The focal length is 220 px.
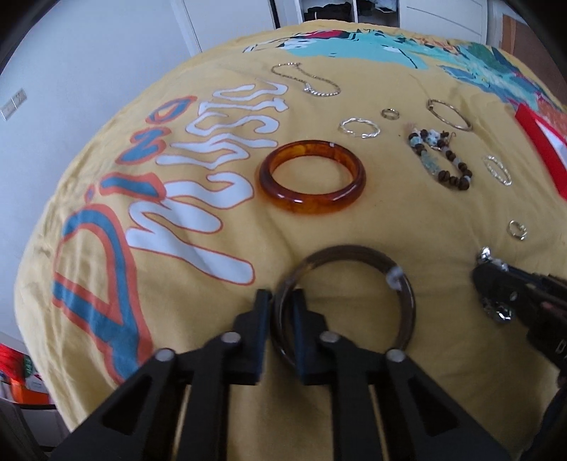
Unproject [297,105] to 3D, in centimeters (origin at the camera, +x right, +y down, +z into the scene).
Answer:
(1.9, -14.9, 21.1)

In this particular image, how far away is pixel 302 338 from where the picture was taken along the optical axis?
3.15 inches

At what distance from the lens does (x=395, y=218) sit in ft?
0.40

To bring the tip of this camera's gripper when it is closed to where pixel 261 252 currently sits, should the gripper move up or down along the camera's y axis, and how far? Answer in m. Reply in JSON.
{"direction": "up", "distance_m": 0.027}

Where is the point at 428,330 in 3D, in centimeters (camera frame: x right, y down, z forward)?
(7.6, 4.7, 8.6)

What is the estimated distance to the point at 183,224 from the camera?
5.34 inches

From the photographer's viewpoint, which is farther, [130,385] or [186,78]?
[186,78]

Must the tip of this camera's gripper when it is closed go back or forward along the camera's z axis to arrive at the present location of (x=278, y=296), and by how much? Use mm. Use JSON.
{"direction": "back", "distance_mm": 23}

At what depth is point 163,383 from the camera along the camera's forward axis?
0.165 feet

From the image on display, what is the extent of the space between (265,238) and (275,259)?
0.01 meters

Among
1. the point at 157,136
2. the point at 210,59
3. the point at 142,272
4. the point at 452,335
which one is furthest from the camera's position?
the point at 210,59

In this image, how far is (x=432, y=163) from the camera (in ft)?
0.47

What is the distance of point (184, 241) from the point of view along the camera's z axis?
0.423 feet

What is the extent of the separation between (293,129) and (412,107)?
15.7 centimetres

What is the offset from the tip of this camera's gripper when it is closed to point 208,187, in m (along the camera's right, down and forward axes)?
(-0.053, -0.073, 0.021)

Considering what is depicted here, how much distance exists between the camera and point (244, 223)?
0.436ft

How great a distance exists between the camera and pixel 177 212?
0.14 m

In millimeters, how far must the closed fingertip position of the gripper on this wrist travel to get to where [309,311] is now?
38

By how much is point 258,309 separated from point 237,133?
6.59 inches

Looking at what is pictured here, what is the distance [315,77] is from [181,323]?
0.34 metres

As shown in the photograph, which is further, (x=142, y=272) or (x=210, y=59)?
(x=210, y=59)

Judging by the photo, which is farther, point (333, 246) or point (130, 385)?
point (333, 246)

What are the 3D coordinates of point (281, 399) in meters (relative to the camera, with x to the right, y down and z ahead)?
(0.000, 0.075, 0.082)

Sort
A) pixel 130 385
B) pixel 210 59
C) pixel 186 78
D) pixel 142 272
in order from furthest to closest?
1. pixel 210 59
2. pixel 186 78
3. pixel 142 272
4. pixel 130 385

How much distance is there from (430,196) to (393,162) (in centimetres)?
4.2

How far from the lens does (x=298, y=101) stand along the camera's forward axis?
0.712 feet

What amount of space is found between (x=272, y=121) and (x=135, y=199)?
0.496 feet
